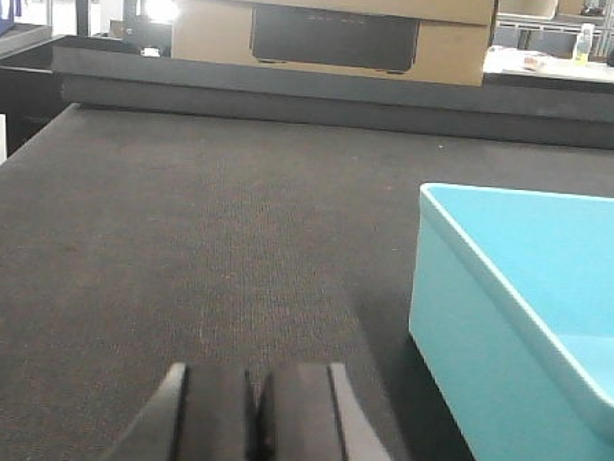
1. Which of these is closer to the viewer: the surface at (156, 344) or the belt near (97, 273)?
The surface at (156, 344)
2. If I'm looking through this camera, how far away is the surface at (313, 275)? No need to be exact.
54 centimeters
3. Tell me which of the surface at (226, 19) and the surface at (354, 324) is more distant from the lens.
The surface at (226, 19)
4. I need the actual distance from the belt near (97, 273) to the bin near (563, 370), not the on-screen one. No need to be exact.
36 centimeters
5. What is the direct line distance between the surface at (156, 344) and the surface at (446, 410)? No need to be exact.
18 centimeters
